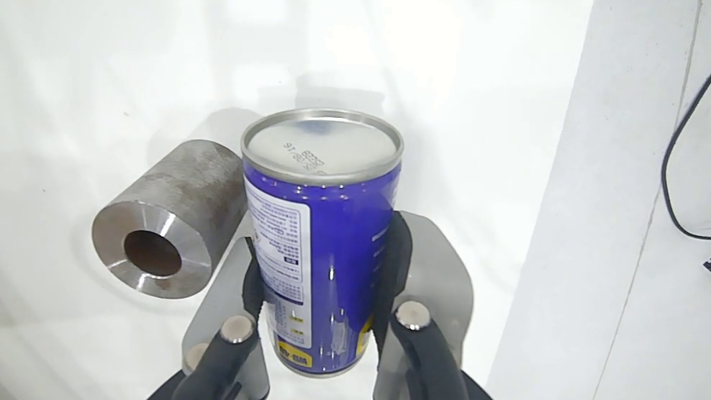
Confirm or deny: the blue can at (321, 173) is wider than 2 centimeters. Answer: yes
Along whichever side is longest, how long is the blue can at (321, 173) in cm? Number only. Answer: 8.8
